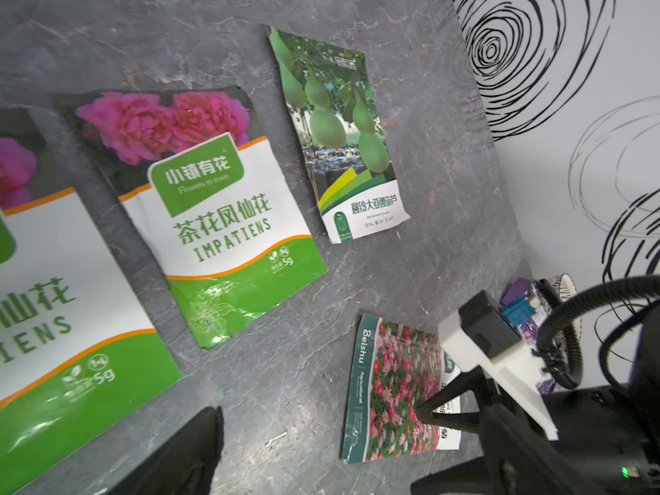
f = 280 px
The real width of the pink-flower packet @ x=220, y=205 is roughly 0.104 m.
